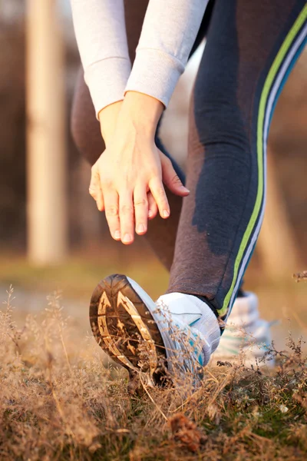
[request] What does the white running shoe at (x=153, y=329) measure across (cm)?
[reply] 10.3 centimeters
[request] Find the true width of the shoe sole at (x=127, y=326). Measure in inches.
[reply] 3.2 inches
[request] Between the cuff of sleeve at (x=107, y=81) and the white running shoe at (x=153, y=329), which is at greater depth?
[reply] the cuff of sleeve
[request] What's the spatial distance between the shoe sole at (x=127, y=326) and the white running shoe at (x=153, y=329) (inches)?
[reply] 1.5 inches
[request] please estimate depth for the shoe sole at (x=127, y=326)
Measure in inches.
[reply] 40.3 inches
